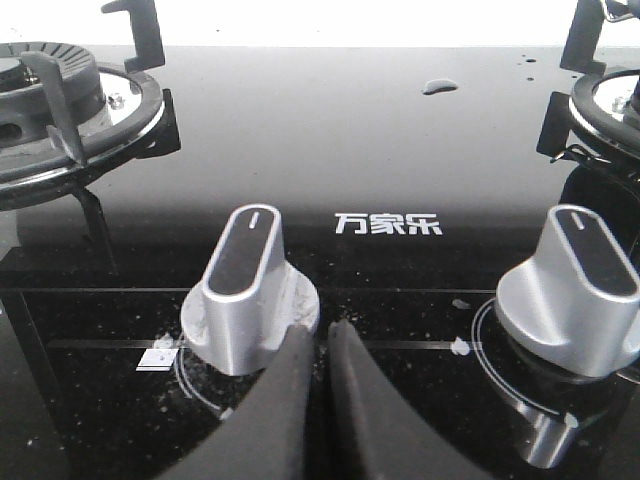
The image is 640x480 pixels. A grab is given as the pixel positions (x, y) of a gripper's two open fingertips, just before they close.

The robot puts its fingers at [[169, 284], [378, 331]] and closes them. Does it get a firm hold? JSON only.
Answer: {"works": true}

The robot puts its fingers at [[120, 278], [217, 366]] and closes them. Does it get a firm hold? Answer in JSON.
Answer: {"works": false, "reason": "finger_hits_object"}

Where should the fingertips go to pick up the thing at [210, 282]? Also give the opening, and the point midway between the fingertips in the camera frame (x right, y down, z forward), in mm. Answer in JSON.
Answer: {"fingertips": [[199, 278], [321, 380]], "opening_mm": 61, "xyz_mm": [-21, 33, 156]}

